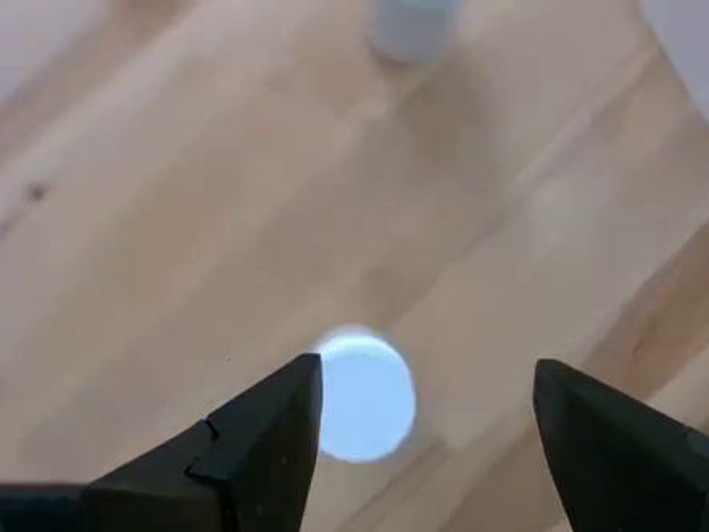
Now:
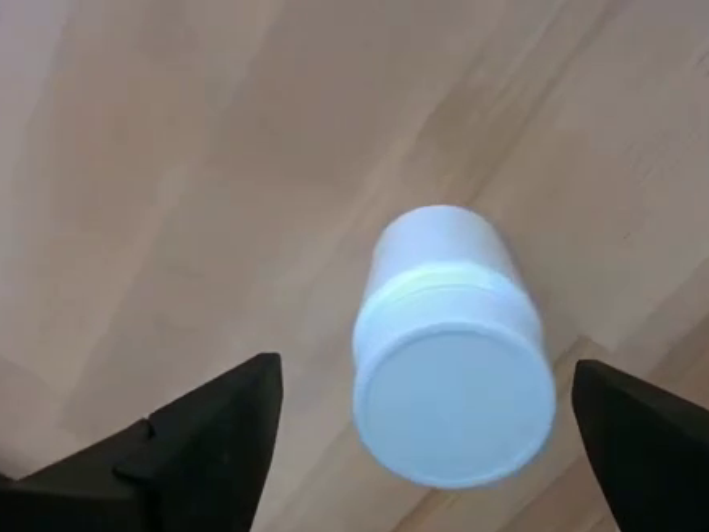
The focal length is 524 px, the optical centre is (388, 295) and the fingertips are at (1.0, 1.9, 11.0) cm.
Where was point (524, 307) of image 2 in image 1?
[408, 383]
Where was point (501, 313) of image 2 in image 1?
[398, 363]
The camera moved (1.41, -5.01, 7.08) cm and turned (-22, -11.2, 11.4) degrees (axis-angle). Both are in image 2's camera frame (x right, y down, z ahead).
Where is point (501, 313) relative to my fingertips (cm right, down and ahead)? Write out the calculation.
In image 1: (398, 363)
Lens distortion: small
With the camera's turn undone = (398, 363) rotated by (22, 11.2, -11.4) degrees = (498, 144)
Parallax in y = 144 - 313 = -169 px
Pixels from centre = 144 - 295 = -151 px
Depth = (focal length × move down - pixels from centre × move ahead) / parallax = (524 × (-5.01) - (-151) × 7.08) / (-169) = (-2625.24 - (-1069.08)) / (-169) = -1556.16 / (-169) = 9.2 cm
Right of the camera = (x - centre x) × depth / focal length = (501 - 388) × 9.2 / 524 = 2.0 cm
Down from the camera = (y - centre y) × depth / focal length = (313 - 295) × 9.2 / 524 = 0.3 cm
Offset = (right, down, depth) - fingertips = (2.0, 0.3, 9.2) - (1.0, 1.9, 11.0) = (1.0, -1.6, -1.8) cm
Between the fingers? no
